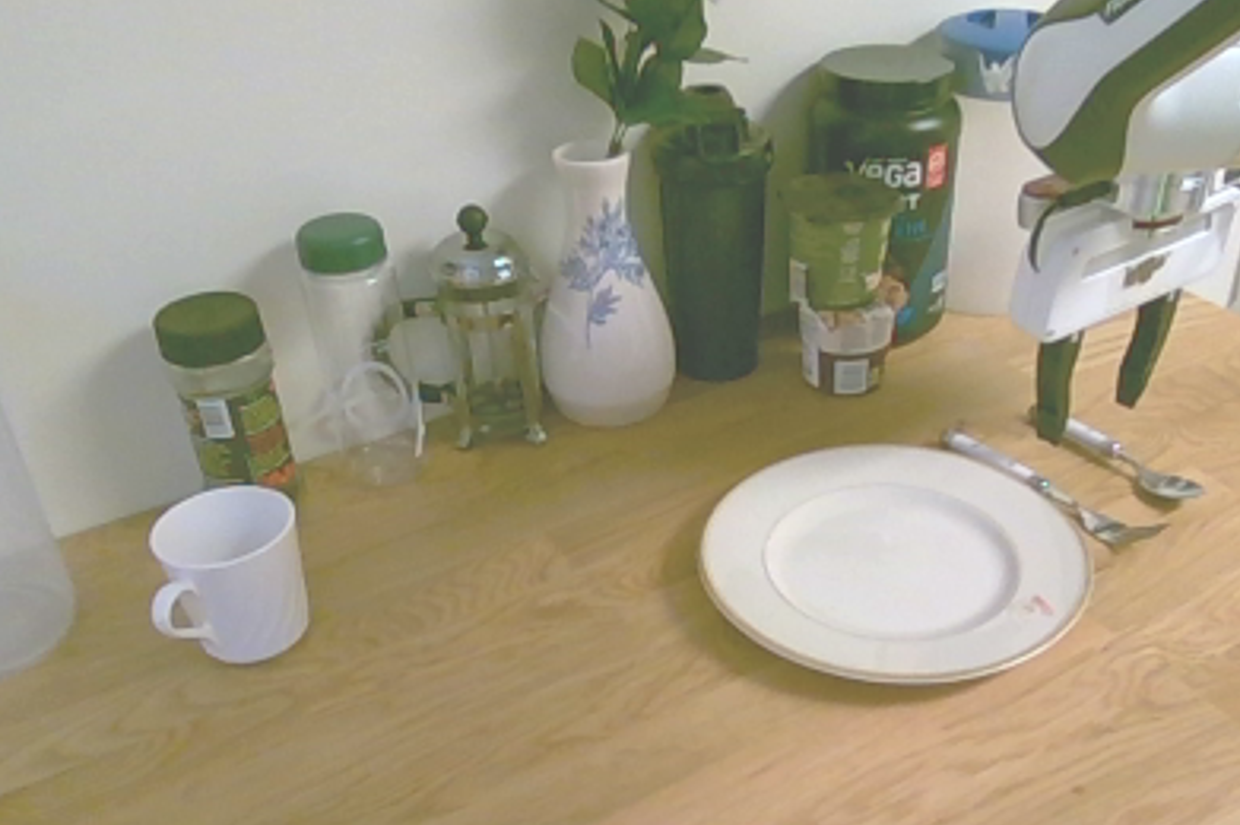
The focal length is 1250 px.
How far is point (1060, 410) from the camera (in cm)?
88.7
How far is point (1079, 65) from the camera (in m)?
0.645
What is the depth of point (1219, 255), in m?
0.897
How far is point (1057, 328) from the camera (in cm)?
82.1
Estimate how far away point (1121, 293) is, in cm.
84.6
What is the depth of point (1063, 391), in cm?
87.6
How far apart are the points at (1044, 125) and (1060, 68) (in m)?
0.031
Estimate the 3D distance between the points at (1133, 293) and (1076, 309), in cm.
6.0
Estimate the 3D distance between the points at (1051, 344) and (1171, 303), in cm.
11.5
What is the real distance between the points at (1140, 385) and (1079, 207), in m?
0.191
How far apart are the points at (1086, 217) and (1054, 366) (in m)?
0.110
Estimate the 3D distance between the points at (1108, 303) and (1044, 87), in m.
0.211
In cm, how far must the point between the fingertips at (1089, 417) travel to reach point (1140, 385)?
4.6
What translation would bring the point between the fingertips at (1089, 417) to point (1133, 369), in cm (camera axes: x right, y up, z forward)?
3.4, 3.6, 0.1
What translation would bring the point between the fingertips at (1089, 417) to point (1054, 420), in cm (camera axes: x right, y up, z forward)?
-3.6, -0.6, -3.7
